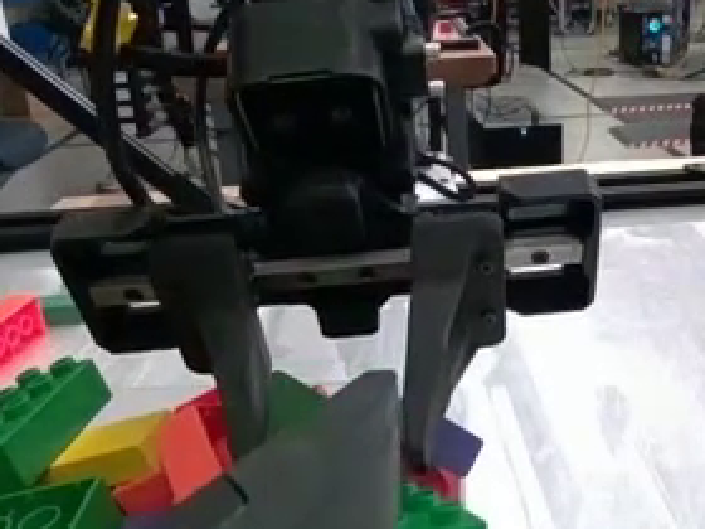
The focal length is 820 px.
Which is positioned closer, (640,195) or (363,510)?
(363,510)

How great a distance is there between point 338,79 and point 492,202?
2.44 inches

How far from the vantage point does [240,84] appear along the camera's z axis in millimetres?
250

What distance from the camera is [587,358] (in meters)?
0.49

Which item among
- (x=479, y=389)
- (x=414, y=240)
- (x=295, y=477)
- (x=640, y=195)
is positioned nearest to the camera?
(x=295, y=477)

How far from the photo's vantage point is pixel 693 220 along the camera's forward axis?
0.71m

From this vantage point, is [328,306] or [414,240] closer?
[414,240]

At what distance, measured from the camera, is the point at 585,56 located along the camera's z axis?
4.44 m

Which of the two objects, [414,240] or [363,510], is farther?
[414,240]

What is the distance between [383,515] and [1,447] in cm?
22.2

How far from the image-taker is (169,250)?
0.876 feet

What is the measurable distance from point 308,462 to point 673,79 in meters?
4.48

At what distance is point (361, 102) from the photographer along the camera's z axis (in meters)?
0.25

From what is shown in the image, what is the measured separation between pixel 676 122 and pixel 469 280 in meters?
3.47

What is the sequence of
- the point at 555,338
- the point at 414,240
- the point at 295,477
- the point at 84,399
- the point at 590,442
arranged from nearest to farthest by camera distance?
the point at 295,477, the point at 414,240, the point at 84,399, the point at 590,442, the point at 555,338

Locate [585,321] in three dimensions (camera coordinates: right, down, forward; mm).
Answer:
(156, 38, 540)

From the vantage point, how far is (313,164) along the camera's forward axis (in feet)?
0.90

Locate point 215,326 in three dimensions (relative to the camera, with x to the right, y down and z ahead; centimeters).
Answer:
(-3.9, 1.8, 25.2)

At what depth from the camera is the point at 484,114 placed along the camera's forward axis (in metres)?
2.47

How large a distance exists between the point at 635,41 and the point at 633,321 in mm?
4255

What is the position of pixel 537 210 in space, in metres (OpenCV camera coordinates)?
(0.062, -0.018, 0.271)

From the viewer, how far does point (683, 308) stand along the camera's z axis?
54.3 centimetres

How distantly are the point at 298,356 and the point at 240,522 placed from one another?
0.47 m
